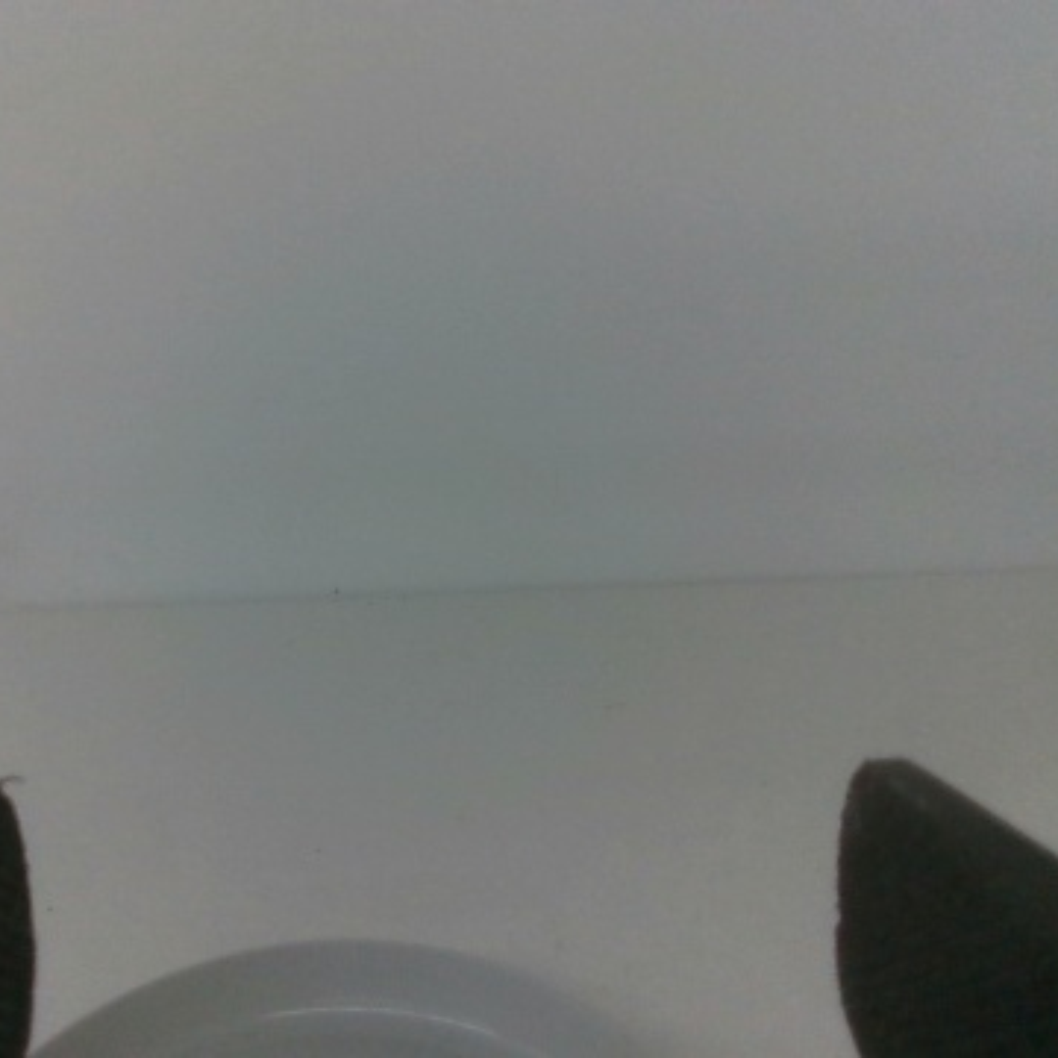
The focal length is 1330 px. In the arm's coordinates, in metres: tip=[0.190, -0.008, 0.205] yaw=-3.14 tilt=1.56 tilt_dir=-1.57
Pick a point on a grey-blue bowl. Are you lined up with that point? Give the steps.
Grey-blue bowl: pixel (304, 1006)
Where the gripper would land if lowered straight down: below the picture
Error right in the picture ≈ -0.034 m
Error up in the picture ≈ 0.202 m
Picture right, in the arm's axes = (cos(yaw), sin(yaw)) = (cos(-3.14), sin(-3.14)) = (-1.000, -0.002)
Picture up, in the arm's axes = (-sin(yaw), cos(yaw)) = (0.002, -1.000)
Move = error right × picture right + error up × picture up = -0.034 × (-1.000, -0.002) + 0.202 × (0.002, -1.000) = (0.034, -0.202) m
Goal = tip + move = (0.190, -0.008) + (0.034, -0.202) = (0.224, -0.210) m
Length of the move = √(0.034² + (-0.202)²) = 0.205 m
Lined up (within 0.02 m)? 0.205 ≥ 0.02, so no
